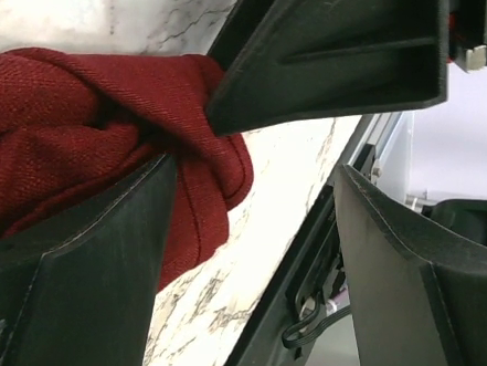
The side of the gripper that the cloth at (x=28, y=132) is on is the left.
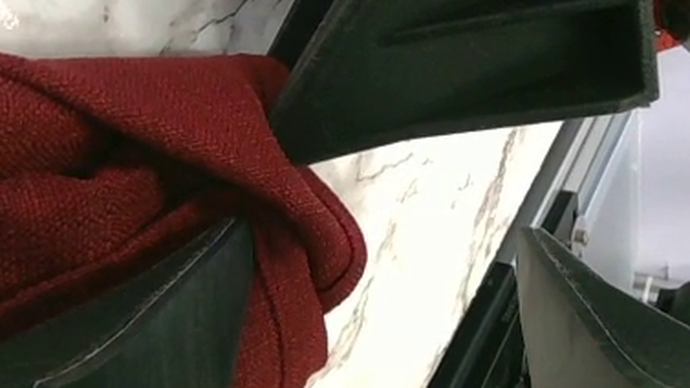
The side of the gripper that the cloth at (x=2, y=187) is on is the left.
